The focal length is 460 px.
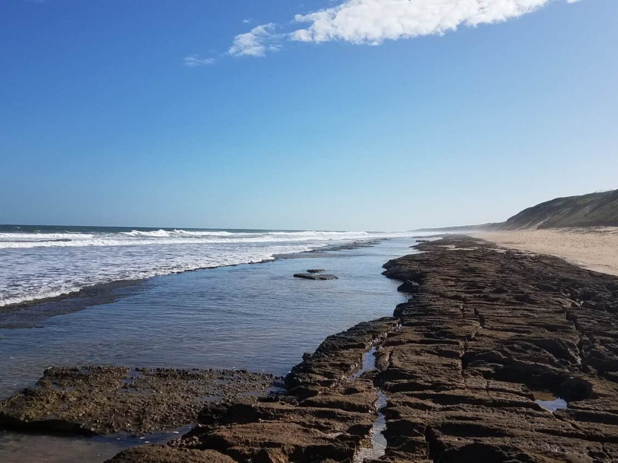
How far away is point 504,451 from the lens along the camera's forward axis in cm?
381

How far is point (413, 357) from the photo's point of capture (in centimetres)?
667

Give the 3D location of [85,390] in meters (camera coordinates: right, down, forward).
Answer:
(-2.69, 1.91, 5.59)

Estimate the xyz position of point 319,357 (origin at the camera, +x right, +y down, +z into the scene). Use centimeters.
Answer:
(16, 186, 680)

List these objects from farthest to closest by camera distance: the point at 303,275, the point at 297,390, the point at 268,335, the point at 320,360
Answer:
1. the point at 303,275
2. the point at 268,335
3. the point at 320,360
4. the point at 297,390

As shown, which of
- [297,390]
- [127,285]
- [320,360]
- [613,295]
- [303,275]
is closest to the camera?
[297,390]

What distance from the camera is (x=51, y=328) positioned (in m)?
8.93

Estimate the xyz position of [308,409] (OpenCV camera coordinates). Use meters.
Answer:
(-0.01, 1.86, 4.81)

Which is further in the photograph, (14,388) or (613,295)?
(613,295)

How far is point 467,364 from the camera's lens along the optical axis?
21.0 ft

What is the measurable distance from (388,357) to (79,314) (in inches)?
286

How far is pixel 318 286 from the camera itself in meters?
15.5

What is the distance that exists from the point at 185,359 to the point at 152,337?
1.66 meters

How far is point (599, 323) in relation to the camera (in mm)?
8607

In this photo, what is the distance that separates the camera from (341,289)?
15207 millimetres

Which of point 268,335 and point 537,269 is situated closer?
point 268,335

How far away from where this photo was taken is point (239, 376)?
248 inches

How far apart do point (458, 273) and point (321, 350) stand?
413 inches

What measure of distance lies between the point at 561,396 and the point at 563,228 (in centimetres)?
6100

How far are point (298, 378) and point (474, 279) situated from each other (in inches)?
406

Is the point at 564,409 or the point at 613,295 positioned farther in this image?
the point at 613,295

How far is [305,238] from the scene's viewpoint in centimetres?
7439

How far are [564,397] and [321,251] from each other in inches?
1246
